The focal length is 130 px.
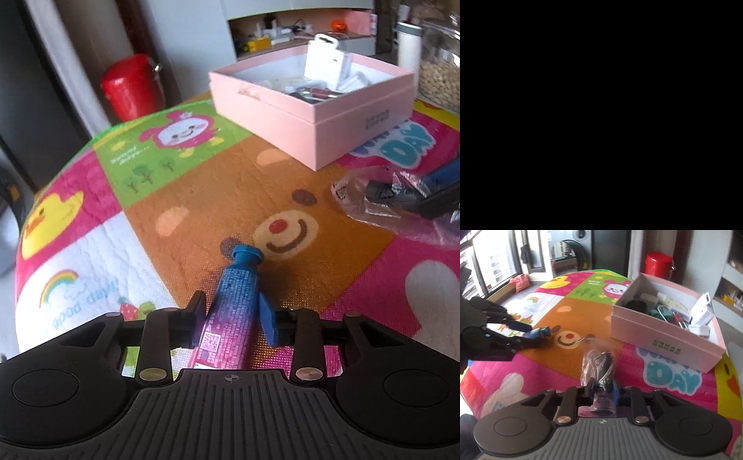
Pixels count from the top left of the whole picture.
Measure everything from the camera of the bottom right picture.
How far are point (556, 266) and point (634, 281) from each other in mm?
1500

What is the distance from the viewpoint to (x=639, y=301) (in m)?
0.226

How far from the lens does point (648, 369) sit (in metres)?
0.201

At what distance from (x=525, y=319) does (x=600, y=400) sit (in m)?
0.274

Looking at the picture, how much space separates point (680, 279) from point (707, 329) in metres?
1.549

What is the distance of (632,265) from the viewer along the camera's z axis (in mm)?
997

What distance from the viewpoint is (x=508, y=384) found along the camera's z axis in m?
0.173

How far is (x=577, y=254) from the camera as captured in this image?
0.991 meters

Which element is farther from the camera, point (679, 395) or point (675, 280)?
point (675, 280)

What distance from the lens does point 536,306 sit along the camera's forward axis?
30.9 cm

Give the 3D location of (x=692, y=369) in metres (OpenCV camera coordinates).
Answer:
(0.161, 0.035, 0.197)

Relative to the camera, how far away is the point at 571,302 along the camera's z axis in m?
0.317

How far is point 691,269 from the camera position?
106.5cm

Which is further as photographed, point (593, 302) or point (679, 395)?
point (593, 302)

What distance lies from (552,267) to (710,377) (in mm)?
1781

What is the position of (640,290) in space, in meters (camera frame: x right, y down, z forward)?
(0.100, -0.161, 0.324)

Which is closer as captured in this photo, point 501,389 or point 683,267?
point 501,389
